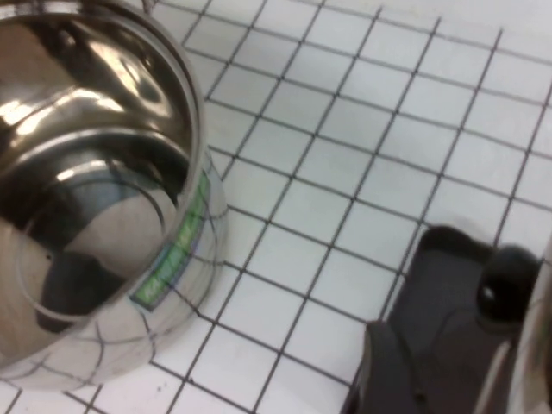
The camera's distance to the surface at (256,282) comes out to 36.5 cm.
A string stretched from the surface at (256,282) to the surface at (52,14) would measure 21.4 cm.
The surface at (370,289) appears at a camera distance of 35.3 cm.
Measured from the camera, the surface at (406,279) is 34.9 cm away.
Measured from the camera, the surface at (127,371) is 33.2 cm away.
Of the surface at (332,354) and the surface at (55,173), the one in front from the camera's view is the surface at (332,354).
Looking through the camera, the surface at (52,14) is about 32.1 cm away.
